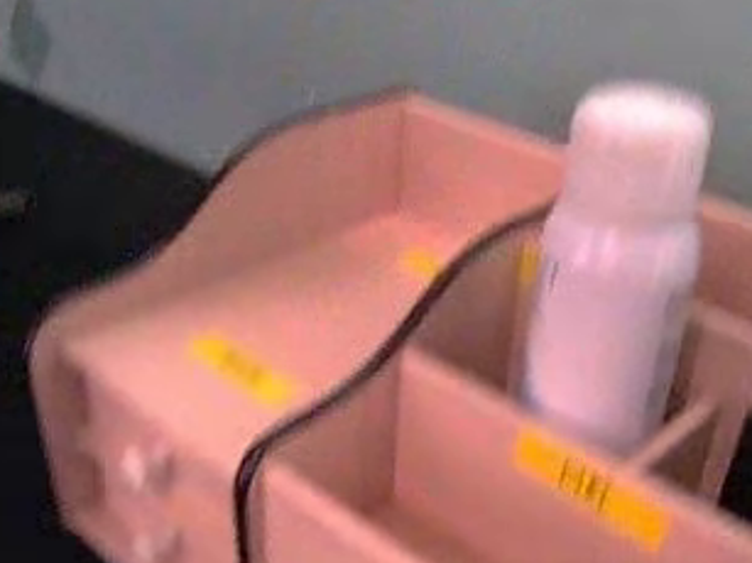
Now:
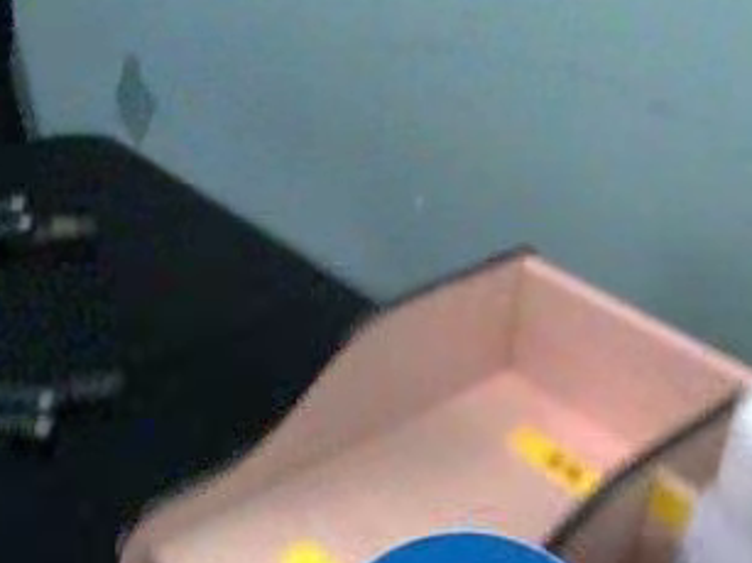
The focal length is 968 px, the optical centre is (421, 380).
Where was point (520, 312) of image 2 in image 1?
[405, 153]
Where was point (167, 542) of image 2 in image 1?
[78, 335]
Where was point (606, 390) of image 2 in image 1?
[484, 210]
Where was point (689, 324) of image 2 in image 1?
hidden
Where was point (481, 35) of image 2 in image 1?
out of view
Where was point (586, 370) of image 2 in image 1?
[466, 195]
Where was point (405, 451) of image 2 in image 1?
[301, 270]
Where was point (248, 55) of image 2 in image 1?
out of view
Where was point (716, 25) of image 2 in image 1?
out of view
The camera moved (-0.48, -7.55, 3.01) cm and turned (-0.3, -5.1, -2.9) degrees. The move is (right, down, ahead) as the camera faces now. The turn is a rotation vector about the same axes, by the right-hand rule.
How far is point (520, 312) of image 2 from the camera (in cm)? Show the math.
In image 1: (405, 153)
Lens distortion: small
Without the rotation = (405, 153) rotated by (0.3, 5.1, 2.9) degrees = (503, 149)
Parallax in y = 149 − 312 = -163 px
Pixels from centre = 149 − 380 = -231 px
Depth = (focal length × move down − pixels from centre × move ahead) / parallax = (968 × (-7.55) − (-231) × 3.01) / (-163) = (-7308.4 − (-695.31)) / (-163) = -6613.09 / (-163) = 40.6 cm
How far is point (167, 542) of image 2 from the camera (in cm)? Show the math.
In image 1: (78, 335)
Lens distortion: small
Without the rotation = (78, 335) rotated by (0.3, 5.1, 2.9) degrees = (175, 316)
Parallax in y = 316 − 542 = -226 px
Pixels from centre = 316 − 380 = -64 px
Depth = (focal length × move down − pixels from centre × move ahead) / parallax = (968 × (-7.55) − (-64) × 3.01) / (-226) = (-7308.4 − (-192.64)) / (-226) = -7115.76 / (-226) = 31.5 cm
